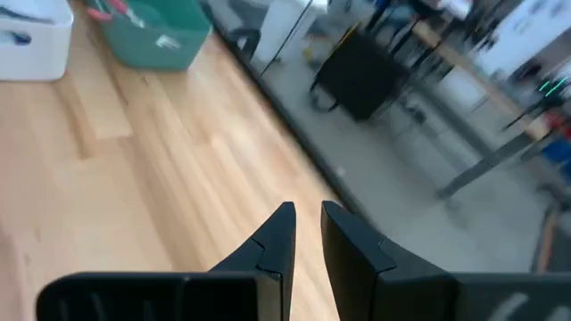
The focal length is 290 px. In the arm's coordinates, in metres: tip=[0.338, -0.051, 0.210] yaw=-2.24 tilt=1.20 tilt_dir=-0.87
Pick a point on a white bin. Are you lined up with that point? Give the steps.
White bin: at (32, 61)
Where the gripper would land if lowered vertically: below the picture
Offset right in the picture ≈ -0.231 m
Offset up in the picture ≈ 0.237 m
Picture right, in the arm's axes = (cos(yaw), sin(yaw)) = (cos(-2.24), sin(-2.24)) = (-0.620, -0.784)
Picture up, in the arm's axes = (-sin(yaw), cos(yaw)) = (0.784, -0.620)
Move = offset right × picture right + offset up × picture up = -0.231 × (-0.620, -0.784) + 0.237 × (0.784, -0.620) = (0.329, 0.034) m
Target = tip + move = (0.338, -0.051) + (0.329, 0.034) = (0.667, -0.017) m
Length of the move = √(0.329² + 0.034²) = 0.331 m
Lined up (within 0.02 m)? 0.331 ≥ 0.02, so no
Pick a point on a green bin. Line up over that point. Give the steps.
Green bin: at (159, 45)
Where the gripper would land if lowered vertically: below the picture
Offset right in the picture ≈ -0.130 m
Offset up in the picture ≈ 0.343 m
Picture right, in the arm's axes = (cos(yaw), sin(yaw)) = (cos(-2.24), sin(-2.24)) = (-0.620, -0.784)
Picture up, in the arm's axes = (-sin(yaw), cos(yaw)) = (0.784, -0.620)
Move = offset right × picture right + offset up × picture up = -0.130 × (-0.620, -0.784) + 0.343 × (0.784, -0.620) = (0.350, -0.111) m
Target = tip + move = (0.338, -0.051) + (0.350, -0.111) = (0.688, -0.162) m
Length of the move = √(0.350² + (-0.111)²) = 0.367 m
Lined up to begin with (within 0.02 m)? 0.367 ≥ 0.02, so no
